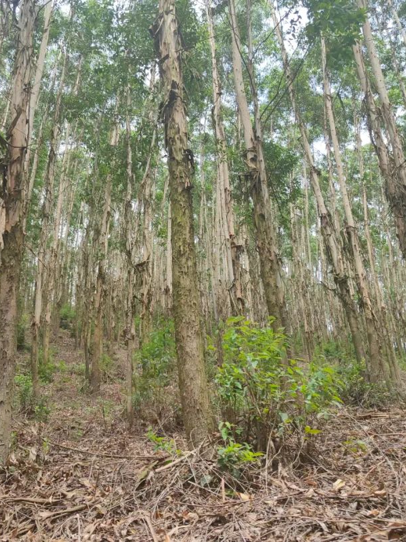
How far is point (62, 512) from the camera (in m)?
2.65
